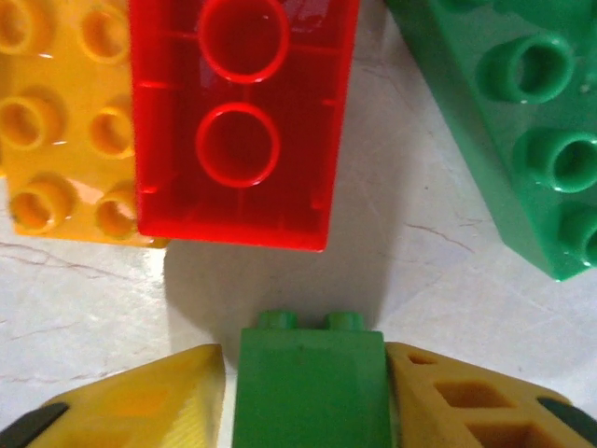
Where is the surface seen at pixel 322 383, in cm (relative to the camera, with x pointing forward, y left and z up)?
(7.6, -0.6, -3.3)

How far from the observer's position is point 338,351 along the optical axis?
0.078m

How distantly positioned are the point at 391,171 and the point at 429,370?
4.2cm

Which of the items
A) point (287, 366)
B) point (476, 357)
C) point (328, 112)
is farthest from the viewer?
point (476, 357)

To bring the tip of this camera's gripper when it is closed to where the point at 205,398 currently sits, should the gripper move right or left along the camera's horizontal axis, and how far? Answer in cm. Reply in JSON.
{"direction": "left", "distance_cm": 1.9}

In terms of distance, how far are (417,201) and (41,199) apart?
0.077 meters

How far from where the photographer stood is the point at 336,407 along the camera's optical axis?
0.074m

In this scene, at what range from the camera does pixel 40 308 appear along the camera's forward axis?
0.093 metres

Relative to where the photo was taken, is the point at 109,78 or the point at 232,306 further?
the point at 232,306

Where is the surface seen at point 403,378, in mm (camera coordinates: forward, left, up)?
(71, -21, -30)

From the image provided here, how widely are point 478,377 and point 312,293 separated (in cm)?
3.9

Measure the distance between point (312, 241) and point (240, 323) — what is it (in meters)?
0.043

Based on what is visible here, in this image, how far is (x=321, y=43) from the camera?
0.173 feet

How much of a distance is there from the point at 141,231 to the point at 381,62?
56 mm

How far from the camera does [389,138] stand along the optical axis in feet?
0.258

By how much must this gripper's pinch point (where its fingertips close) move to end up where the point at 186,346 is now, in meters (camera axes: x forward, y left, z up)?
(0.004, 0.030, 0.003)

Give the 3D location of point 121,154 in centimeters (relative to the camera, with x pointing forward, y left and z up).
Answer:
(6.6, 3.1, 1.3)

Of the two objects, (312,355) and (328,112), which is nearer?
(328,112)

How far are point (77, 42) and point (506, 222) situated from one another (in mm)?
88

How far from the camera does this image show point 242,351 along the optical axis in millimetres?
78

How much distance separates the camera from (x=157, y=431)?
5.5cm

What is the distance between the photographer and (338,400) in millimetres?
75

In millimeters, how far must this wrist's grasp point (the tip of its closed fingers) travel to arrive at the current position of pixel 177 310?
34

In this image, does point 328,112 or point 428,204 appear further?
point 428,204

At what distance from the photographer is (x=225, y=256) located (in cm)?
8.8

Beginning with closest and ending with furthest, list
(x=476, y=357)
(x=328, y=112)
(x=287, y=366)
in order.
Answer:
(x=328, y=112), (x=287, y=366), (x=476, y=357)
